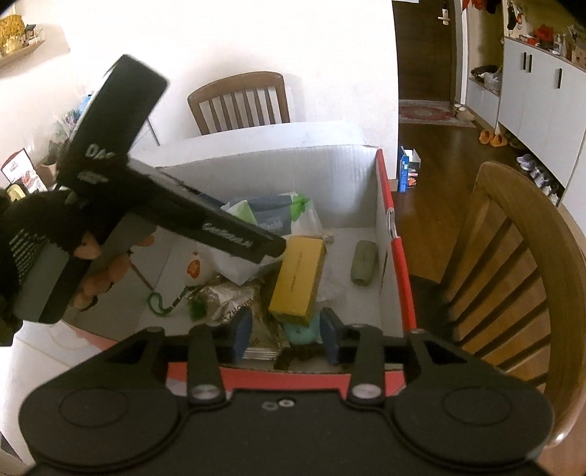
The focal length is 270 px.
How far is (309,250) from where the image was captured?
0.752 feet

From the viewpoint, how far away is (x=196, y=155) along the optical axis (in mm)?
554

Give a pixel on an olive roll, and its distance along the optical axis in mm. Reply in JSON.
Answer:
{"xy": [362, 267], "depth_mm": 269}

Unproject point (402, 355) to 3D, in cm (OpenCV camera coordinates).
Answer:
(4.0, 3.7, 8.4)

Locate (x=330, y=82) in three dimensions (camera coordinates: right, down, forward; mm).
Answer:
(196, -771, 1074)

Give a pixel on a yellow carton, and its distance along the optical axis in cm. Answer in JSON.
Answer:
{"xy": [298, 279], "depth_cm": 21.7}

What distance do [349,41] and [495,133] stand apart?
5.666 feet

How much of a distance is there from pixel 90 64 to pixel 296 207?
5.336 ft

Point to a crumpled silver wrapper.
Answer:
(234, 299)

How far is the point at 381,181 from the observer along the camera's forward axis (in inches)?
8.46

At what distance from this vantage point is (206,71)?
1049 mm

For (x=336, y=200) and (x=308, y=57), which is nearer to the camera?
(x=336, y=200)

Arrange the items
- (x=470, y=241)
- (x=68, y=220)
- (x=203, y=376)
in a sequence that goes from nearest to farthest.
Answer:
1. (x=203, y=376)
2. (x=68, y=220)
3. (x=470, y=241)

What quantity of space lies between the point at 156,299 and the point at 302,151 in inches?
9.45

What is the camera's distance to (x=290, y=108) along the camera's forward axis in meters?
1.188

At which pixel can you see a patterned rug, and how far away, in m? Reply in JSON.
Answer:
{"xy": [429, 113], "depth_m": 2.144}

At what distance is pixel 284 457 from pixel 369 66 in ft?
4.379

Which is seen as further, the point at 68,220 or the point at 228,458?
the point at 68,220

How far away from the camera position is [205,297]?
0.782 ft

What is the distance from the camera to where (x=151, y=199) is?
124 millimetres

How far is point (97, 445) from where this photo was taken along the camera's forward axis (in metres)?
0.031
